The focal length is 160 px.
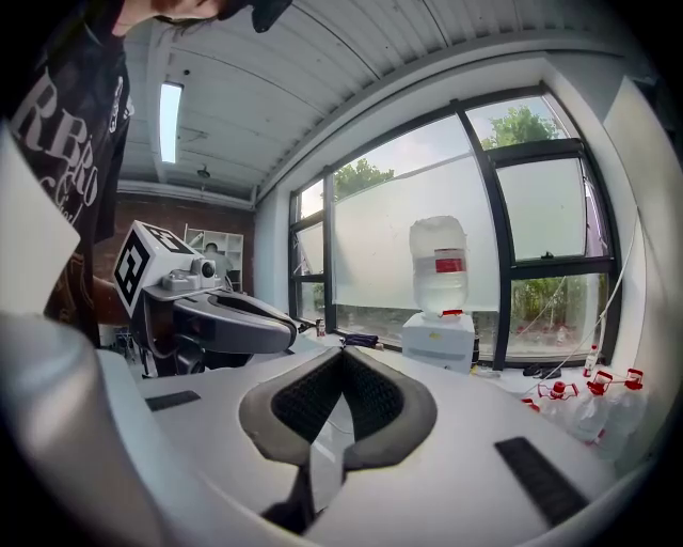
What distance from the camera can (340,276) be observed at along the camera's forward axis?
1903 millimetres

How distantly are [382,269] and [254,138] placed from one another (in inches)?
93.07

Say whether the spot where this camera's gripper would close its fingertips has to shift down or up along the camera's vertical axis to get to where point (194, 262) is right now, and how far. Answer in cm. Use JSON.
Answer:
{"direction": "up", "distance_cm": 6.2}

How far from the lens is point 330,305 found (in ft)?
6.29

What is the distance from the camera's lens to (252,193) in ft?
9.18

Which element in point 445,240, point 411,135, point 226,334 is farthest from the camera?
point 411,135

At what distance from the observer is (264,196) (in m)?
2.81

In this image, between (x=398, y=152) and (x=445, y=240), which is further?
(x=398, y=152)

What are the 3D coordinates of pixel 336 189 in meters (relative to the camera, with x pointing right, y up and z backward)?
(-0.085, 1.060, -2.002)

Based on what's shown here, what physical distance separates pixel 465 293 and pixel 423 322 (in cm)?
23.8

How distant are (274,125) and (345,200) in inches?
52.69

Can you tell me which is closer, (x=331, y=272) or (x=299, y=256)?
(x=331, y=272)

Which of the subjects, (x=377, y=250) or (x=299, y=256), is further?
(x=299, y=256)

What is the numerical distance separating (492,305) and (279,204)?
296.3 centimetres

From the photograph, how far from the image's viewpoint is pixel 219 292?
0.518ft

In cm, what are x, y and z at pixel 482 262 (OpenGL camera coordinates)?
(101.5, 5.6, -96.0)

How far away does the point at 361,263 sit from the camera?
1713mm

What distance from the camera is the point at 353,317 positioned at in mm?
1786

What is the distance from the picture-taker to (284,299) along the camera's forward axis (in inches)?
97.71

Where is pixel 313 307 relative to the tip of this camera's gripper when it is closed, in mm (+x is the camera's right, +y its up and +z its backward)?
(-424, -483, -2170)

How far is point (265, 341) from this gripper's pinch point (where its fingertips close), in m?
0.06

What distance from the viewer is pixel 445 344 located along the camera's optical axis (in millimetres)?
571

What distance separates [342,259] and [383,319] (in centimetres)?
83.1

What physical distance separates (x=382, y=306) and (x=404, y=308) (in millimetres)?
226

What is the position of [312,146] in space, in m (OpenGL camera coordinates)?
(-0.400, 1.592, -1.779)

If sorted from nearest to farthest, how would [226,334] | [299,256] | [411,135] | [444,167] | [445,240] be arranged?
[226,334] < [445,240] < [444,167] < [411,135] < [299,256]

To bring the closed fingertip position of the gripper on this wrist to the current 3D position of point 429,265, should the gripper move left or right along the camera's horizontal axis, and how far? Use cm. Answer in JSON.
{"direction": "right", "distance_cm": 38.9}
